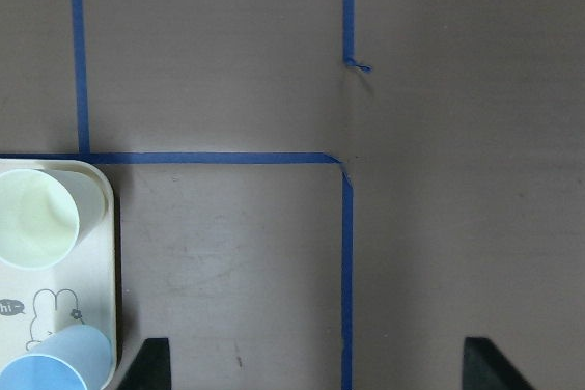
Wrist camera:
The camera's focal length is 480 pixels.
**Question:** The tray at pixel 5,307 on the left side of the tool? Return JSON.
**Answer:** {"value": true}

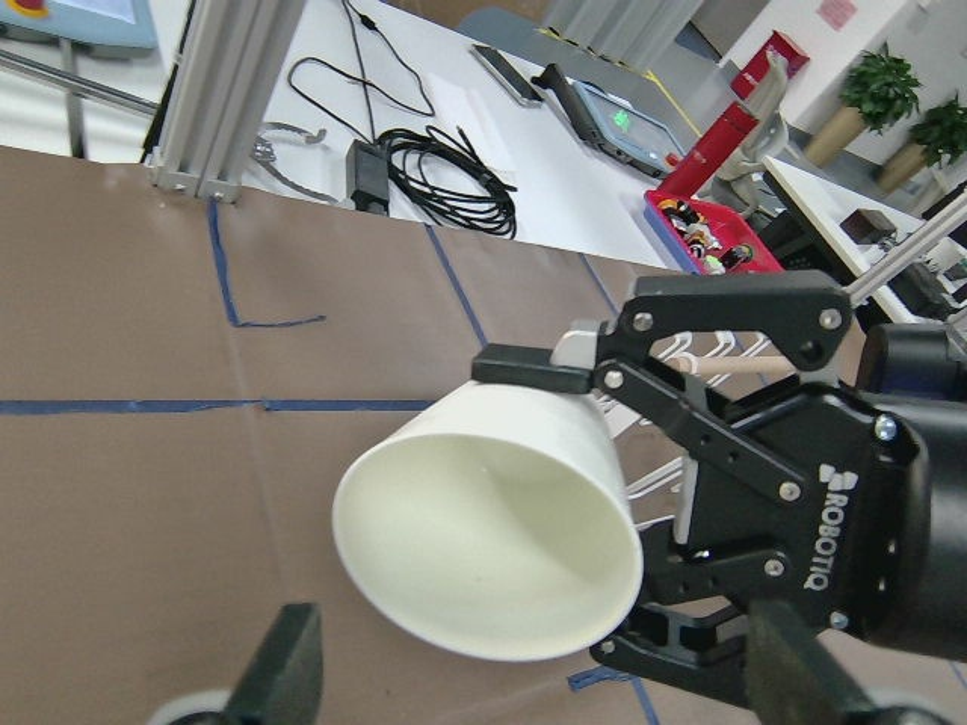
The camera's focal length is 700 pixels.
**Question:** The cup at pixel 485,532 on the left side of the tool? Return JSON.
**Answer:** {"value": true}

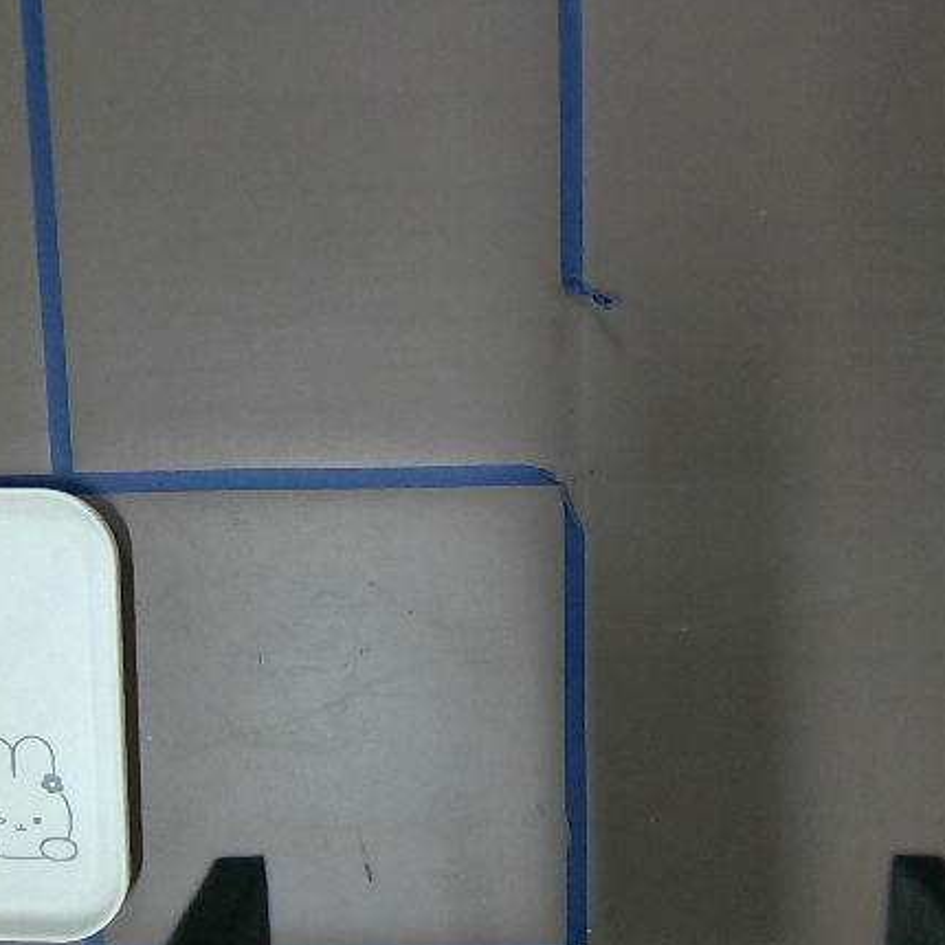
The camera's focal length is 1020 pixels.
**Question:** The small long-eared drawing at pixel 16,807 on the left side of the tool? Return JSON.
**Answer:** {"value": true}

